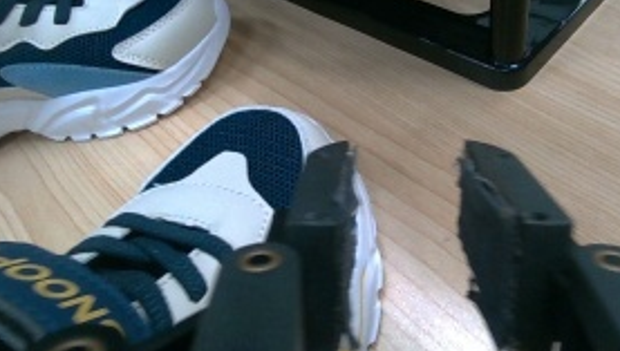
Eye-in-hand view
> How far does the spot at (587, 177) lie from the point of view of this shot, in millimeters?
182 millimeters
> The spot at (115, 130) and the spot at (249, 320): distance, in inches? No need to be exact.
9 inches
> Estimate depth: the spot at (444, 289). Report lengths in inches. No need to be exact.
7 inches
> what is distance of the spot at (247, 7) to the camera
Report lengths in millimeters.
320 millimeters
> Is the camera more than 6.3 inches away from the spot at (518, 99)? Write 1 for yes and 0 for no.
1
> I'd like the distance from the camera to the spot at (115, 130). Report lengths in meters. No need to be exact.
0.27 meters
